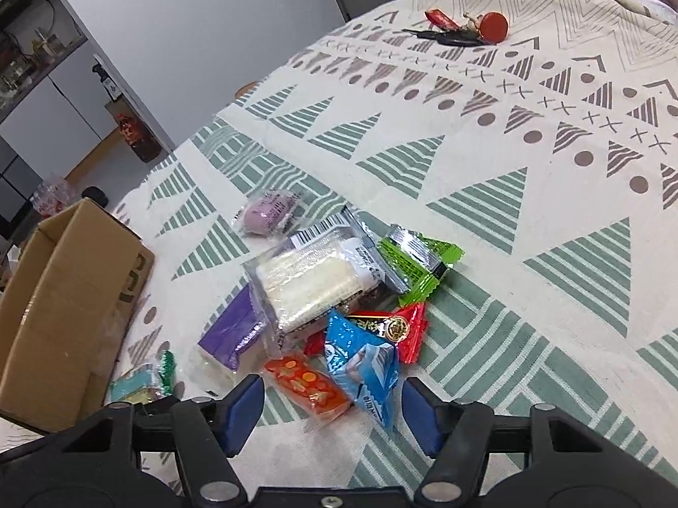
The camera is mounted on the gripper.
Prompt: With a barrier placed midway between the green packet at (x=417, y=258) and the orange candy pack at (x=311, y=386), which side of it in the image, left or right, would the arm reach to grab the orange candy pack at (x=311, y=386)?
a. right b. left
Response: b

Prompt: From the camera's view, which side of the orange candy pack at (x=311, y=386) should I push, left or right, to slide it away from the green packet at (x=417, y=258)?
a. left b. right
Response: b

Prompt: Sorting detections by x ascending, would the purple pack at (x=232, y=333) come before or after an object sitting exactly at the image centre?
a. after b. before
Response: b

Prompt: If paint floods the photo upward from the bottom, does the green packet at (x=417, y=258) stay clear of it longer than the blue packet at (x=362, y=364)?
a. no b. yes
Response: b

